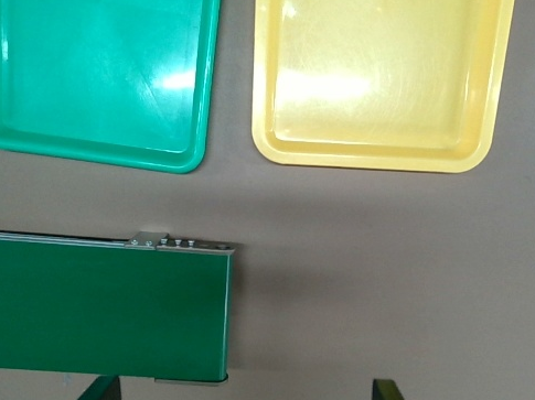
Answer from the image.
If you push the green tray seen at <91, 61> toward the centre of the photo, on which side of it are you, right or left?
Left.
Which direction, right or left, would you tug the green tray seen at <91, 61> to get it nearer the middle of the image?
Right.
